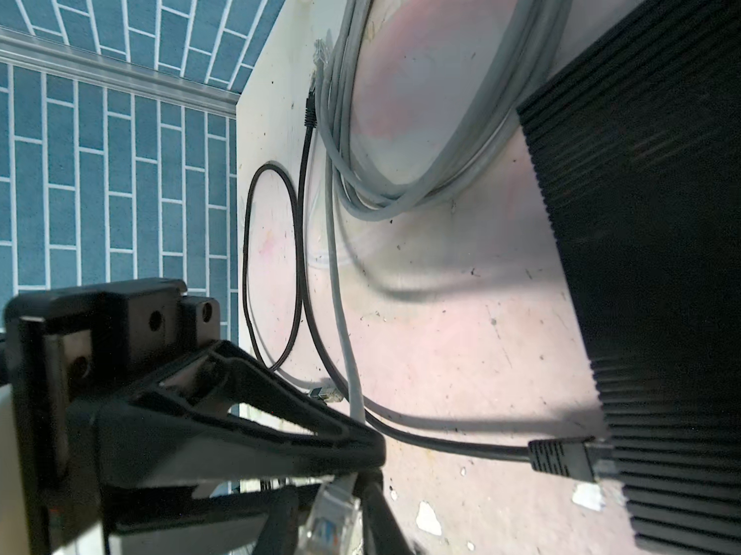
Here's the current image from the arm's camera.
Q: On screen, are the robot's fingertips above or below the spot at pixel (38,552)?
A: above
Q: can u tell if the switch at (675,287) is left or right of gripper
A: right
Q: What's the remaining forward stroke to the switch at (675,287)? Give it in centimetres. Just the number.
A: 1.9
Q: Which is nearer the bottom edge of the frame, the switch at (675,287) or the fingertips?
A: the fingertips
